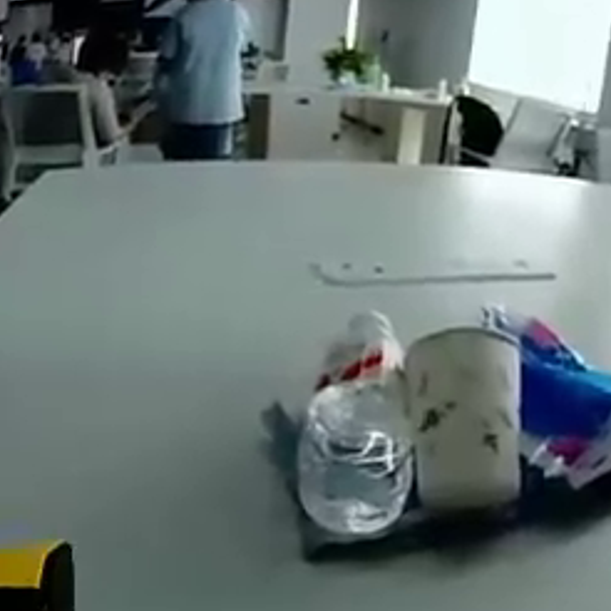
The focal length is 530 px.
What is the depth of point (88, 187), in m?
0.795
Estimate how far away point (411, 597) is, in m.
0.230
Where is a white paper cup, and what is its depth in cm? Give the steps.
Location: (463, 371)
Endpoints: (461, 329), (461, 510)
Size in pixels = 510 - 329 = 181 px
True size: about 9.3 cm
Distance from the camera = focal length * true size / size in pixels = 530 * 9.3 / 181 = 27.2 cm
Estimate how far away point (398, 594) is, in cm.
23.1
